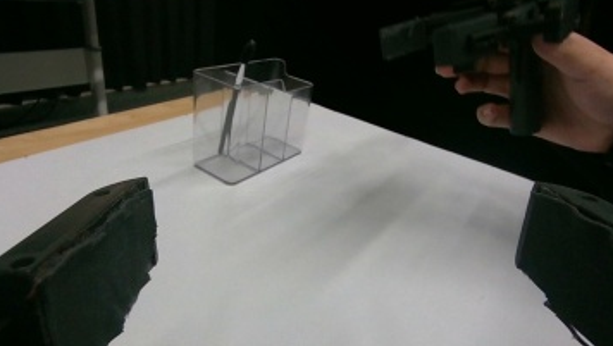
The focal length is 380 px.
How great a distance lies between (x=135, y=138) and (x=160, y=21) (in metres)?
2.226

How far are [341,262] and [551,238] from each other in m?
0.228

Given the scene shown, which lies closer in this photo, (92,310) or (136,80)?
(92,310)

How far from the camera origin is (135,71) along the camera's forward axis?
2.317 meters

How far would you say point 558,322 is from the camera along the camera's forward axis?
0.280 m

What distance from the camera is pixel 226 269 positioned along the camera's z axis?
10.79 inches

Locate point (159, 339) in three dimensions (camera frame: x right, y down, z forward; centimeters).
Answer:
(-8.7, 9.8, 21.6)

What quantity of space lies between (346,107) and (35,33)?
4.851ft

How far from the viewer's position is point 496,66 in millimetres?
330

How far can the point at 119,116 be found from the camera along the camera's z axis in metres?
0.526

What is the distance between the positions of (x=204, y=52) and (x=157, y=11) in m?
0.451

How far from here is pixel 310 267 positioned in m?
0.291

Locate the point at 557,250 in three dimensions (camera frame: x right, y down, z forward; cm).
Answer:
(5.5, 1.7, 8.1)

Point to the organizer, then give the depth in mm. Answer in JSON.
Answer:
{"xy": [250, 117], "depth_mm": 361}

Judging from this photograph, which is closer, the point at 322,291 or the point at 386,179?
the point at 322,291

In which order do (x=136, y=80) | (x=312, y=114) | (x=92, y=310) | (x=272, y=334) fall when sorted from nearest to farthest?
(x=92, y=310) → (x=272, y=334) → (x=312, y=114) → (x=136, y=80)

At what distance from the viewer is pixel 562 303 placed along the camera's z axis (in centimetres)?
8.0

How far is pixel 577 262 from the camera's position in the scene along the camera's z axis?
0.250 feet
